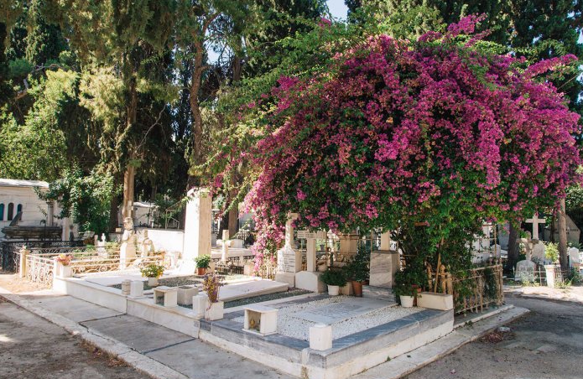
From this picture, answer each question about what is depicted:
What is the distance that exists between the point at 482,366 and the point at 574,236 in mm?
29213

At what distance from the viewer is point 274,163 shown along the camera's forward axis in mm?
8076

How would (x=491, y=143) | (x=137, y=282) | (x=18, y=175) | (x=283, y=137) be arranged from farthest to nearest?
1. (x=18, y=175)
2. (x=137, y=282)
3. (x=283, y=137)
4. (x=491, y=143)

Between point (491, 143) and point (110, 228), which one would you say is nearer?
point (491, 143)

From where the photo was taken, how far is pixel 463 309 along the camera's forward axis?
9.26 m

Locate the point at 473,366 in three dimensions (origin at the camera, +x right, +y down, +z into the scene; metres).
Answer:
(2.84, 2.76, 6.74)

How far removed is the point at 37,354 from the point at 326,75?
6.81 meters

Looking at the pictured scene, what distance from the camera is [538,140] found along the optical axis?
7078mm

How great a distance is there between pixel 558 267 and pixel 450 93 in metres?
12.0

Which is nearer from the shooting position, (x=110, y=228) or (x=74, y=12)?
(x=74, y=12)

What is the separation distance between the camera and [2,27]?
17548 millimetres

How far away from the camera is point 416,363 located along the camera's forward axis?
6625 mm

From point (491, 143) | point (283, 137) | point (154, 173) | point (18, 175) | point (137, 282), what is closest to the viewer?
point (491, 143)

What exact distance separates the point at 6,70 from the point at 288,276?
1549 cm

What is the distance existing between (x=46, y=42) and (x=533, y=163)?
32.5 metres

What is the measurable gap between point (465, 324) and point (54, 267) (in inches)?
438

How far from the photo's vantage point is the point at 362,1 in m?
17.8

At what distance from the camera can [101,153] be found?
22214 millimetres

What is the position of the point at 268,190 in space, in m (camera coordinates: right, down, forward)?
(-0.46, 0.02, 8.43)

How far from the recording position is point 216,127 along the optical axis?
1982cm

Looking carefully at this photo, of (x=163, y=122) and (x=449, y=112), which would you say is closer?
(x=449, y=112)

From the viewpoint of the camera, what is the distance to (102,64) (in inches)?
858

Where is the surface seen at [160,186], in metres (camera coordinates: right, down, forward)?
(-8.24, -0.19, 26.79)
